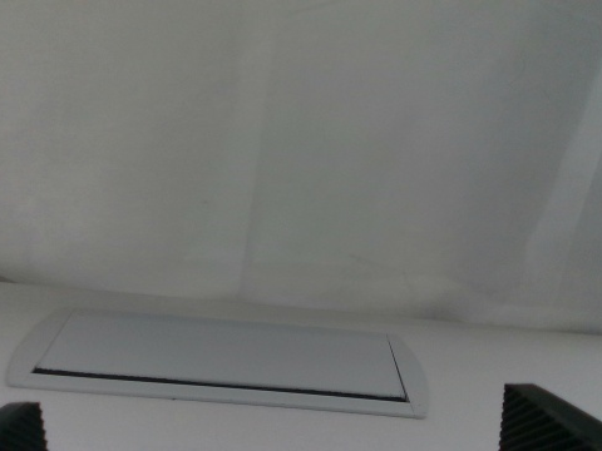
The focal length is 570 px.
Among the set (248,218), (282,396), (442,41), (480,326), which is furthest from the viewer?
(480,326)

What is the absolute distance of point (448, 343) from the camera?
0.554 metres

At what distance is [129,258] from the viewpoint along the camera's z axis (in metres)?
0.563

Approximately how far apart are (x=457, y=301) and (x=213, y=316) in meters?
0.251

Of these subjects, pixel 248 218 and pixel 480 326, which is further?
pixel 480 326

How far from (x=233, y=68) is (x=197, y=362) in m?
0.251

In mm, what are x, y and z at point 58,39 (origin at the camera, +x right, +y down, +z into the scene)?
(-203, -156, 473)

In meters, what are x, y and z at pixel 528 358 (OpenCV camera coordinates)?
(0.215, 0.127, 0.546)

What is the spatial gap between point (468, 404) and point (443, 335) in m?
0.106

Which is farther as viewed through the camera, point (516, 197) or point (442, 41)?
point (516, 197)

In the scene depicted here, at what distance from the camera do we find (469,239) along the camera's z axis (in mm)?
566

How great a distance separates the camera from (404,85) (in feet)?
1.630

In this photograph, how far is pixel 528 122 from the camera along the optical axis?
0.516 metres

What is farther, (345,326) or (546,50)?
(345,326)

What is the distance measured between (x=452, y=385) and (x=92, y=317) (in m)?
0.325

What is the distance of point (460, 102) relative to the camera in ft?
1.660

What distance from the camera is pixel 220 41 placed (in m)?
0.474

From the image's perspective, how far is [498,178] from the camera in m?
0.538

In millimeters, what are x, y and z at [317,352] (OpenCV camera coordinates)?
(15, 113, 507)

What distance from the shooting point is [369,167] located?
528mm

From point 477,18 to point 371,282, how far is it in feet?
0.867

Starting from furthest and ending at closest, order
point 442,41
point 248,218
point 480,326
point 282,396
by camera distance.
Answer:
1. point 480,326
2. point 248,218
3. point 442,41
4. point 282,396

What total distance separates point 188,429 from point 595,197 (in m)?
0.424
